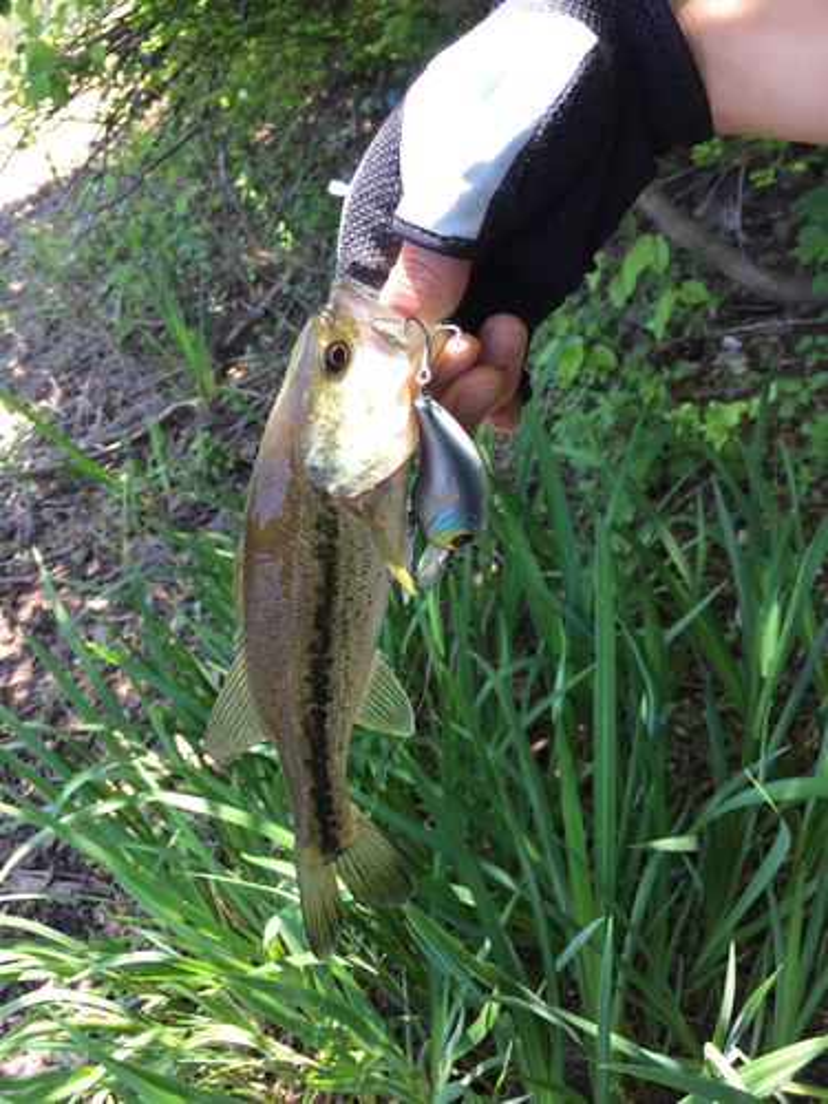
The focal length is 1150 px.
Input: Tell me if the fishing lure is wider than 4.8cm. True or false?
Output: False.
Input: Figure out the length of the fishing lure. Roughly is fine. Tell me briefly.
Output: Looks like 8cm.
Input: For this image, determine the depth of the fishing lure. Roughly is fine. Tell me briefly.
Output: It's about 40cm away.
